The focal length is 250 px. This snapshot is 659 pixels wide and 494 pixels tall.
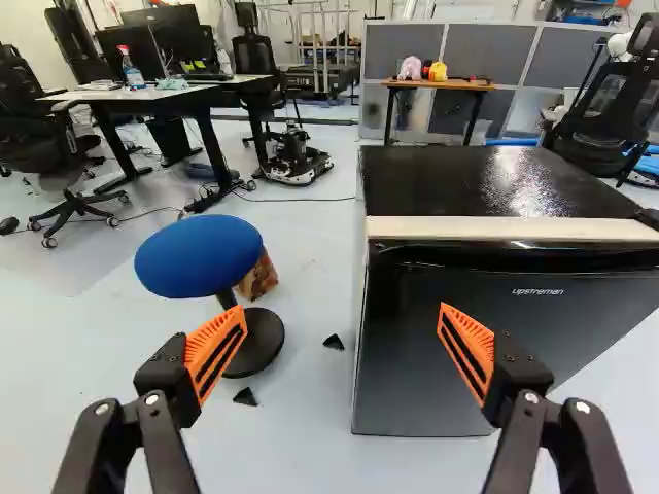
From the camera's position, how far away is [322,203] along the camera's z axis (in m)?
1.969

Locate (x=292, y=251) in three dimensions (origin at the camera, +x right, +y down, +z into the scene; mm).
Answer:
(-287, -33, 1518)

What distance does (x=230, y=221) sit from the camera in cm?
70.2

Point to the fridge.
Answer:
[422, 355]

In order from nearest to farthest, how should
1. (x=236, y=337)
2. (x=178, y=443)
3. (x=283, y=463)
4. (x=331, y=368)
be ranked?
(x=178, y=443) → (x=236, y=337) → (x=283, y=463) → (x=331, y=368)

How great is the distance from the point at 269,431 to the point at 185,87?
1.872 meters

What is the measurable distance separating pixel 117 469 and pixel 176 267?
1.875 feet

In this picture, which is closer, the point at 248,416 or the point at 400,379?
the point at 400,379

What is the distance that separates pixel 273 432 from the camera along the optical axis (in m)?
0.804

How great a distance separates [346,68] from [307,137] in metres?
3.508

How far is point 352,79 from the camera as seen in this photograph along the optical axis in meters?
4.926

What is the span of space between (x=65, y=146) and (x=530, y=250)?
2.148 metres

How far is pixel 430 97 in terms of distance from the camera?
2.687 metres

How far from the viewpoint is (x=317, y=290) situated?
1.269 metres

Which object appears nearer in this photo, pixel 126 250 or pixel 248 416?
pixel 248 416

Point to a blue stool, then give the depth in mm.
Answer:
(201, 258), 604 mm

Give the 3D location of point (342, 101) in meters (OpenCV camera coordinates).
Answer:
(0.060, -3.298, 5.188)

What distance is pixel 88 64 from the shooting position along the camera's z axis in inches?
114.96

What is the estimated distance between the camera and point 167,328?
1.108 metres
